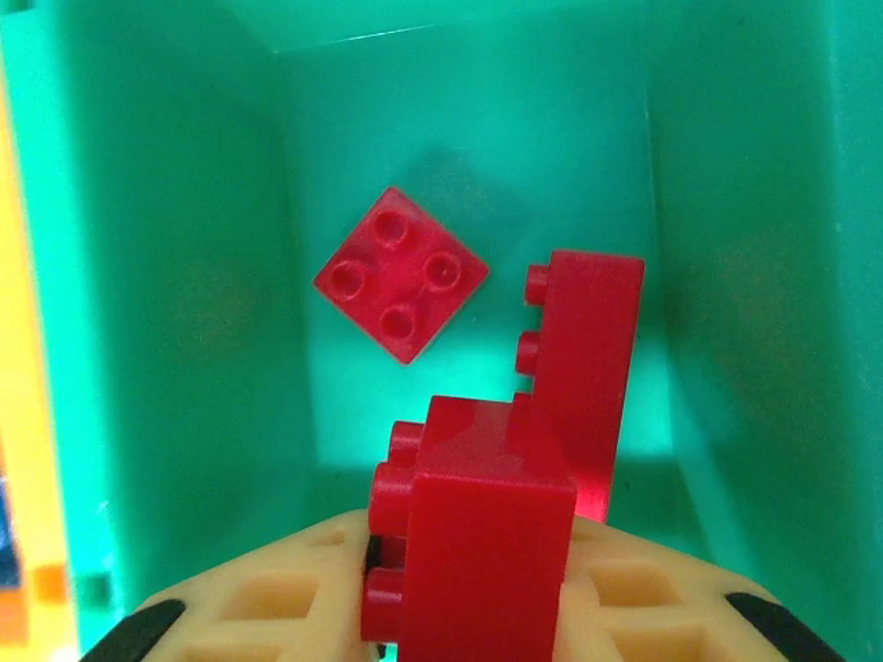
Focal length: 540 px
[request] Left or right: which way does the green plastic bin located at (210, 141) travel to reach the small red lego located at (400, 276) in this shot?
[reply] right
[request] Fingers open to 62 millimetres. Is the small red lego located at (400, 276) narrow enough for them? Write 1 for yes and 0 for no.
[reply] 1
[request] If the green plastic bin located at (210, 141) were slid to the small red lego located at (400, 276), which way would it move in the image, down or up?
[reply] down
